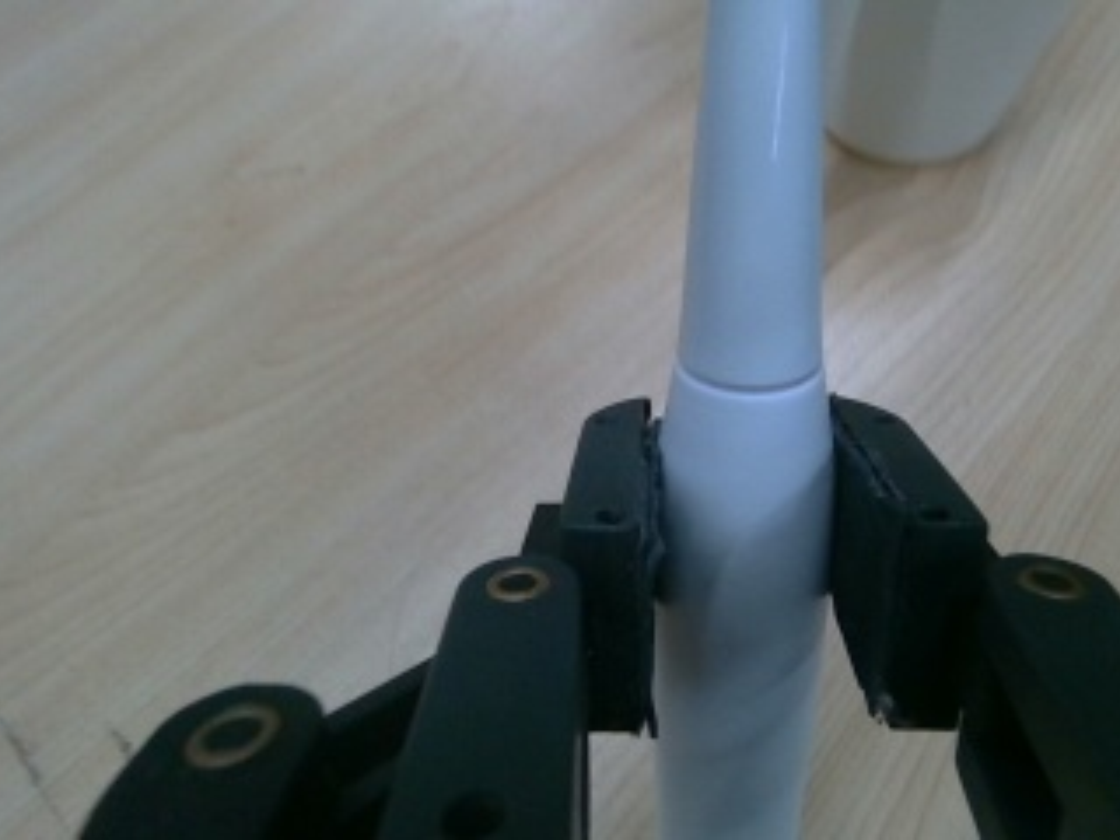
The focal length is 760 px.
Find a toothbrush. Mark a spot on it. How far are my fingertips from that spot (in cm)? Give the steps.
Where the fingertips would meet: pixel (723, 470), depth: about 11.4 cm
Toothbrush: pixel (743, 439), depth: about 8.8 cm
Forward = object depth - fingertip depth = 8.8 - 11.4 = -2.6 cm
Right of the fingertips: about 0.0 cm
Down from the fingertips: about -0.5 cm
Straight-line distance = sqrt(forward^2 + right^2 + down^2) = sqrt((-2.6)^2 + 0.0^2 + (-0.5)^2) = 2.6 cm
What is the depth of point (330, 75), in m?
0.277
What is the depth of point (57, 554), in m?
0.221
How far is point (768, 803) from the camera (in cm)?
12.7
